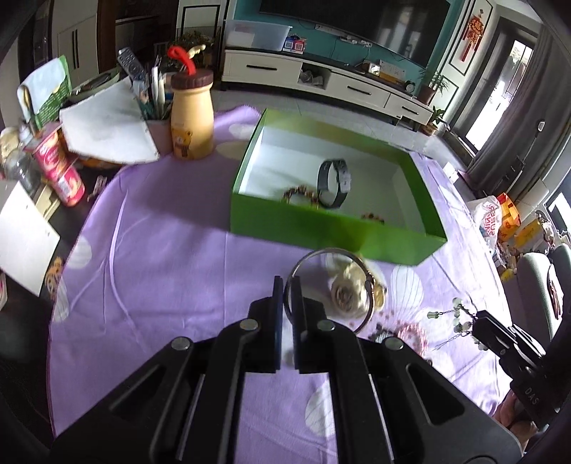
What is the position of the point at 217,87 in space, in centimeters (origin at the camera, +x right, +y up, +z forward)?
(-56.4, 115.2, 150.4)

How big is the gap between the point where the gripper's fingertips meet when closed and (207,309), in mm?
117

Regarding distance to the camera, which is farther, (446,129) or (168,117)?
(446,129)

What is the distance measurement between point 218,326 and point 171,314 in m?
0.050

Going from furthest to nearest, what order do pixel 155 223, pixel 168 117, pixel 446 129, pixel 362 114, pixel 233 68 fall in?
pixel 446 129 > pixel 362 114 > pixel 233 68 > pixel 168 117 > pixel 155 223

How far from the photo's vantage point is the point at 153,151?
270mm

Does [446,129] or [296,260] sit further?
[446,129]

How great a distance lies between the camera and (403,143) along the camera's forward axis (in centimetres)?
164.0

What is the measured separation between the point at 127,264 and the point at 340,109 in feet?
6.493

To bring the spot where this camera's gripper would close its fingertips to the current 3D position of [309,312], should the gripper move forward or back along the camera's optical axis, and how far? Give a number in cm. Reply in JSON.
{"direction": "back", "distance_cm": 4.2}

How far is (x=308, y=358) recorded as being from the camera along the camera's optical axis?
0.224 feet

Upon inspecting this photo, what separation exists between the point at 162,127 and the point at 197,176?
0.104m

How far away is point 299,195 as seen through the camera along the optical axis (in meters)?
0.321

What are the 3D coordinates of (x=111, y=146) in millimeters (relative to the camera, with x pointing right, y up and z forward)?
(-242, 111, 219)

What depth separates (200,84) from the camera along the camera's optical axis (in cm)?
23.3

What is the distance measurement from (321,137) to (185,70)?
254 millimetres

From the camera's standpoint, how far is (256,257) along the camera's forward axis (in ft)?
0.819

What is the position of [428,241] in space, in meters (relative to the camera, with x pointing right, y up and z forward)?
(0.180, -0.019, 0.233)

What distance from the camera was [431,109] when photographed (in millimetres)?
1707

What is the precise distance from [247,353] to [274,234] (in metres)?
0.186

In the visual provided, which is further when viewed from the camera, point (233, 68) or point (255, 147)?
point (233, 68)

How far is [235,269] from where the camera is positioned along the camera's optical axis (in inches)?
9.25

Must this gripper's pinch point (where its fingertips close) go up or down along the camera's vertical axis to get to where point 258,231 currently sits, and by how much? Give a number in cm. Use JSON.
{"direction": "up", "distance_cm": 2.9}

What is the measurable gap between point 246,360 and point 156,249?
20.9 centimetres

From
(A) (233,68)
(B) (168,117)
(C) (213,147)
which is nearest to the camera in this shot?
(B) (168,117)

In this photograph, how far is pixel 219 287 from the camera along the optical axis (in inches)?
8.61

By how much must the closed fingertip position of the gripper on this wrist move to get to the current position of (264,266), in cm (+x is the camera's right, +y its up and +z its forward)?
(-2.4, -1.0, 11.5)
